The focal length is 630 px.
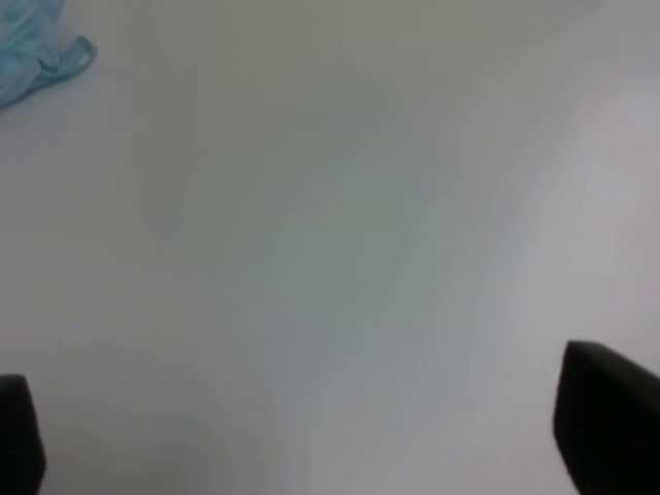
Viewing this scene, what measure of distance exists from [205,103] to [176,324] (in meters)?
0.189

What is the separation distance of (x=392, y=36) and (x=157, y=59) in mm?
194

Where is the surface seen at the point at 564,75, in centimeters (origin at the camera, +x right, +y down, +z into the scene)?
(18.1, -14.7, 50.7)

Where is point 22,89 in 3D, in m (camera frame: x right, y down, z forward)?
(-0.234, -0.128, 0.477)

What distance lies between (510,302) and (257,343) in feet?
0.525

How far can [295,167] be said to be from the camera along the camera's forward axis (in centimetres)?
45.7

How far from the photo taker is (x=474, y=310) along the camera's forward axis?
395 mm

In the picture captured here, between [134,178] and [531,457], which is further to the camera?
[134,178]

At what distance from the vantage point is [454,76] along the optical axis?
507 millimetres

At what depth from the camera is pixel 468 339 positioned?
0.384m

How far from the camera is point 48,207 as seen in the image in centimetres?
43.7

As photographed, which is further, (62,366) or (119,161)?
(119,161)

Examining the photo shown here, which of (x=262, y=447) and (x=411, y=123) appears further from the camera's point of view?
(x=411, y=123)

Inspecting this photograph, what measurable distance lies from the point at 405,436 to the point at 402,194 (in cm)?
17.1

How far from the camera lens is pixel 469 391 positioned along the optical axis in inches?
14.44

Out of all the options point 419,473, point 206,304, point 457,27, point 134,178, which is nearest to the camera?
point 419,473

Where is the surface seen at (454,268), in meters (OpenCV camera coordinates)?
(0.077, 0.005, 0.412)

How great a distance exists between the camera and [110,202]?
1.441ft

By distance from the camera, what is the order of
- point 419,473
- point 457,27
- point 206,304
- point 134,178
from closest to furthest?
1. point 419,473
2. point 206,304
3. point 134,178
4. point 457,27

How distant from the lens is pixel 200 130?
0.475m

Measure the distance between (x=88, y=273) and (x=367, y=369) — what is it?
19.0 centimetres

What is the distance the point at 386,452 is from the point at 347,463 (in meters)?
0.022

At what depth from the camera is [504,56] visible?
519 mm
